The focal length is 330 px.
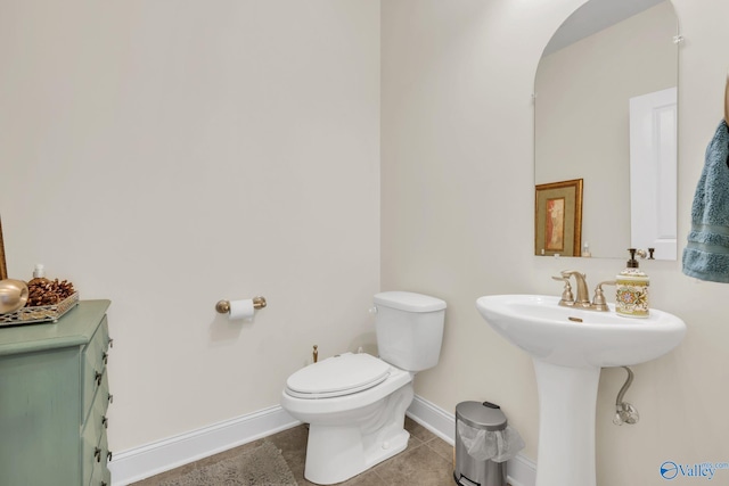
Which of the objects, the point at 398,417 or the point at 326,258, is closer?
the point at 398,417

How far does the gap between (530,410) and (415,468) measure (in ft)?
2.00

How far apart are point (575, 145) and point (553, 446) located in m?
1.09

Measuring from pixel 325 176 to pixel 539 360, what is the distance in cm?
149

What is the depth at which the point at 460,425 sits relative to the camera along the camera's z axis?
1426 mm

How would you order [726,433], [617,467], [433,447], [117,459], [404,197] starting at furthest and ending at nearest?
1. [404,197]
2. [433,447]
3. [117,459]
4. [617,467]
5. [726,433]

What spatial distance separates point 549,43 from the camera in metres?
1.34

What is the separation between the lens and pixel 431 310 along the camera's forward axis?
5.54 ft

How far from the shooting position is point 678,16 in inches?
41.0

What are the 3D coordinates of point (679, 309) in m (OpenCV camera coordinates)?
(0.97, 0.20, 1.03)

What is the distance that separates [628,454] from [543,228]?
0.83m

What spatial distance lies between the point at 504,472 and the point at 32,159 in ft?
7.58

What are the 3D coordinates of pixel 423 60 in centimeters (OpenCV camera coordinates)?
(34, -106, 194)

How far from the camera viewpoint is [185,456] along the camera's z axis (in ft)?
5.33

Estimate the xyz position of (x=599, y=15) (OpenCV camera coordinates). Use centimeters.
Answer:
(85, -83, 121)

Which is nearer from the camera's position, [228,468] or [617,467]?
[617,467]

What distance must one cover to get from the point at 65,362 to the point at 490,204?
5.31ft

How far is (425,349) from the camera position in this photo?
171cm

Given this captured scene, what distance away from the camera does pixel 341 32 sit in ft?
6.92

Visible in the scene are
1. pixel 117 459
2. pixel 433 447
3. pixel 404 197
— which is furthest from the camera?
pixel 404 197

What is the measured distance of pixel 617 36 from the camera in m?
1.18

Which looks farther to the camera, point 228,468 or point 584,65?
point 228,468

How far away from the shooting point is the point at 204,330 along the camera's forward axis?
1.69 meters
